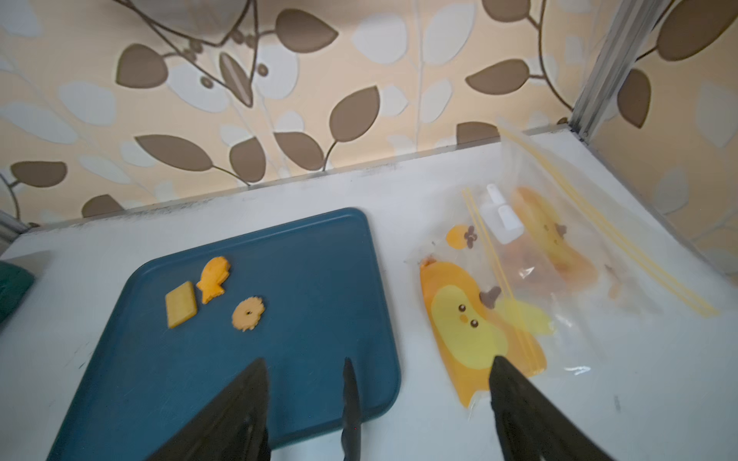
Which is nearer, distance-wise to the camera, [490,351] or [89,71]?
[490,351]

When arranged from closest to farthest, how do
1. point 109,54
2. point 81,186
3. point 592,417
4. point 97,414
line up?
point 592,417
point 97,414
point 109,54
point 81,186

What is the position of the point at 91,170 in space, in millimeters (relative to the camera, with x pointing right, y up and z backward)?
(-530, 96, -481)

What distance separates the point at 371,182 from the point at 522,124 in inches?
12.07

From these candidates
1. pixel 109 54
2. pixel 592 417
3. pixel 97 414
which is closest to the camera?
pixel 592 417

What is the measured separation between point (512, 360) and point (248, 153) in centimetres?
50.8

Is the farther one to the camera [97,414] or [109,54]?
[109,54]

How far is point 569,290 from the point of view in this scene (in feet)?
1.01

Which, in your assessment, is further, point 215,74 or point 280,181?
point 280,181

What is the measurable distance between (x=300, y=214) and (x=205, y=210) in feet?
0.68

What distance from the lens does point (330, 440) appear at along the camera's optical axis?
25.7cm

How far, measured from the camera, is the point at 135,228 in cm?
50.0

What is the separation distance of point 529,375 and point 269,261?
35.9cm

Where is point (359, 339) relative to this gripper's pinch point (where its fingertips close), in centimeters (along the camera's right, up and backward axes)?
(-1.8, -7.5, -21.1)

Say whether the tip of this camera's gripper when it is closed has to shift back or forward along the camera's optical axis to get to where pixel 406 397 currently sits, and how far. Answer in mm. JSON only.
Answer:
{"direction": "forward", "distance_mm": 173}

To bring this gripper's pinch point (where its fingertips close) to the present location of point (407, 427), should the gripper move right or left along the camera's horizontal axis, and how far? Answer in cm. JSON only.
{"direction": "right", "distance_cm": 3.1}

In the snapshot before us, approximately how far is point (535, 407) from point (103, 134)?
652 millimetres

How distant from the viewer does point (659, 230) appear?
33.8 cm

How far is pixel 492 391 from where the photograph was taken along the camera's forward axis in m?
0.10

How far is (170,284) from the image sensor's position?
1.311 feet

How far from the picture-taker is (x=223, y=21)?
347 mm

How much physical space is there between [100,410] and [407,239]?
42.2 centimetres

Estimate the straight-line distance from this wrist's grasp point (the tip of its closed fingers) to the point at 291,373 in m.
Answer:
0.25

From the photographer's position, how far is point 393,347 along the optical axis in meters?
0.29

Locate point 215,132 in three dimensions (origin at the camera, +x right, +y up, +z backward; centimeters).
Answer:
(-27.9, 15.3, -45.1)

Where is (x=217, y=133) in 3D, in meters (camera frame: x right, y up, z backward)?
(-0.278, 0.152, -0.453)

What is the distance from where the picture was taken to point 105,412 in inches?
11.81
